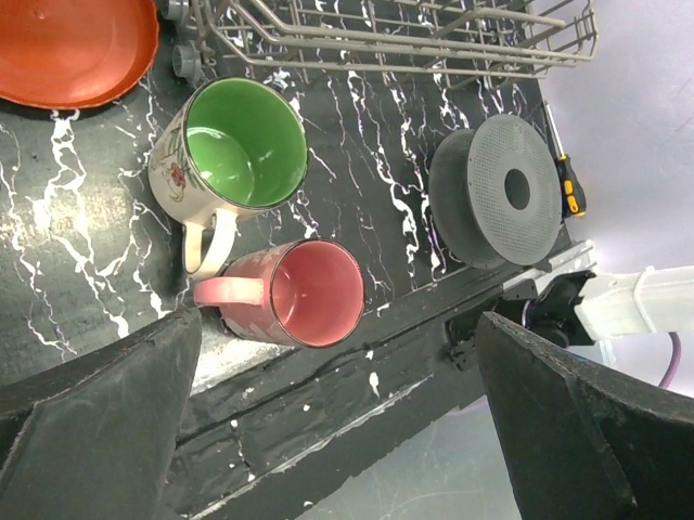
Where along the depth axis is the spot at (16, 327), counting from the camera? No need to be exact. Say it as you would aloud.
Thirty-five centimetres
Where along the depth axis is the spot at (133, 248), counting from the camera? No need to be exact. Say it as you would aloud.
Forty centimetres
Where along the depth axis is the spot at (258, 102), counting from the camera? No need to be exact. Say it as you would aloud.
Thirty-eight centimetres
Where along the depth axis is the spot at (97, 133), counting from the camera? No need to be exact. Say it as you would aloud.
Thirty-nine centimetres
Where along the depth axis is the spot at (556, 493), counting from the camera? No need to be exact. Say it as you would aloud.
Nine centimetres
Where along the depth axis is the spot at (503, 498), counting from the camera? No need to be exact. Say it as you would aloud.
Sixty-four centimetres
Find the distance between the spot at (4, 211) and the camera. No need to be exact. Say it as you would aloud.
Thirty-five centimetres
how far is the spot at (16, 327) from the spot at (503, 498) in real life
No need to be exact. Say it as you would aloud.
Sixty-two centimetres
